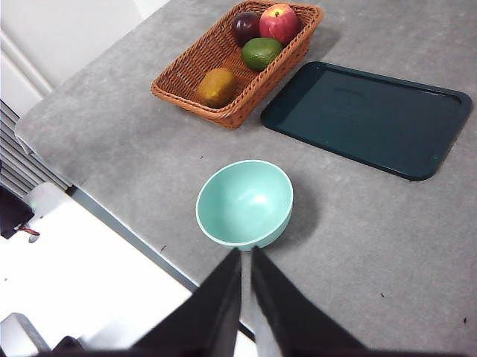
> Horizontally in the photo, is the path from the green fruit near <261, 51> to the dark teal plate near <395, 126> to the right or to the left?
right
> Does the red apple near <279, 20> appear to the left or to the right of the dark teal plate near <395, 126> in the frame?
left
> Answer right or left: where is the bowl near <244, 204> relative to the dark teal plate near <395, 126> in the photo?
left
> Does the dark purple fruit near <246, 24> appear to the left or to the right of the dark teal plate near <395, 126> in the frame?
left
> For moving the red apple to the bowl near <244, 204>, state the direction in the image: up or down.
down
